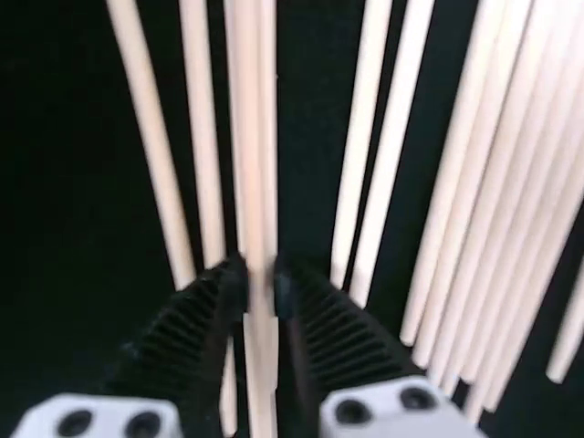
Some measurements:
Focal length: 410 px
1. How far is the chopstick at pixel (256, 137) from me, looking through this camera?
That's 0.108 metres.
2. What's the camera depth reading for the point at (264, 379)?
0.138 metres.
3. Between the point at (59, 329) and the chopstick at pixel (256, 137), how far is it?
~0.090 metres
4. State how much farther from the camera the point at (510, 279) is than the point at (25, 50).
Estimated 0.028 metres.
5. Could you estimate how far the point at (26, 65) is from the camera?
That's 0.102 metres.
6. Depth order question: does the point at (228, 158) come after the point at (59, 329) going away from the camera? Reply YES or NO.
NO
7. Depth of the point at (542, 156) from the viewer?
That's 0.113 metres.
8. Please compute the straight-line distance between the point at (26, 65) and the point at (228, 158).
It's about 0.054 metres.
